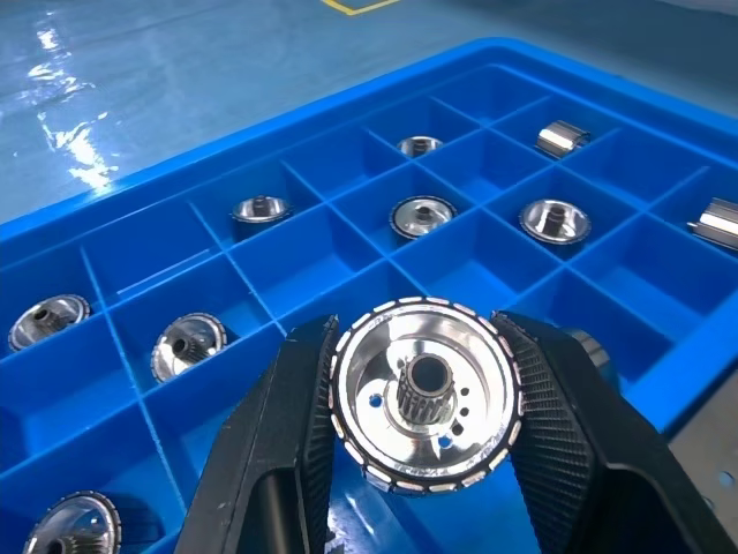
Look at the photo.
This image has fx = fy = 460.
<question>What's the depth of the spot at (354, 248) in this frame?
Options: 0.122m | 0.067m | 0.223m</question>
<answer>0.223m</answer>
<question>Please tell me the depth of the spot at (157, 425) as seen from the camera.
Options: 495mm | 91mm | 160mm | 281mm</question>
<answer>160mm</answer>
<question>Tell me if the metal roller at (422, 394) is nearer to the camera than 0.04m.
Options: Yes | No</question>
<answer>No</answer>
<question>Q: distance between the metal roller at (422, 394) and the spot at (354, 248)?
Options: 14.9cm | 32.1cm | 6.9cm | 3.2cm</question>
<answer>14.9cm</answer>
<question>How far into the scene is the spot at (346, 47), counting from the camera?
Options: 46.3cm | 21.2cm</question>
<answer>46.3cm</answer>
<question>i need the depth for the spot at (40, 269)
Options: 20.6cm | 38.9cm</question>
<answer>20.6cm</answer>
